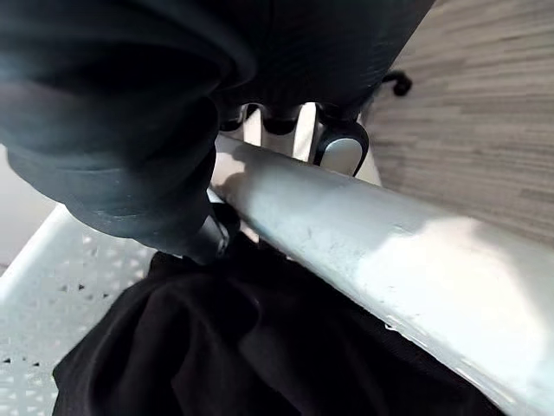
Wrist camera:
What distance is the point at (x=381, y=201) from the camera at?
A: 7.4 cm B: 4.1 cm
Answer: A: 7.4 cm
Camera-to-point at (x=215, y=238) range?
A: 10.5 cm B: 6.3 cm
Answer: A: 10.5 cm
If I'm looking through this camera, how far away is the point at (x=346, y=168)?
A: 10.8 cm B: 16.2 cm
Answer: A: 10.8 cm
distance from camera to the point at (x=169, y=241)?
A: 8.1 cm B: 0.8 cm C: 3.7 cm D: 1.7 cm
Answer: A: 8.1 cm
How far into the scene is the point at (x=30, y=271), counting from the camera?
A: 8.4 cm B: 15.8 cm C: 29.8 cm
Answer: B: 15.8 cm
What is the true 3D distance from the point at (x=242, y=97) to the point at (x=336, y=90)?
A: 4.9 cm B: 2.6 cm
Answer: B: 2.6 cm
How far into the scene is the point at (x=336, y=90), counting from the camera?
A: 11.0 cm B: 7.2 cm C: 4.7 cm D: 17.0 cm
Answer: B: 7.2 cm
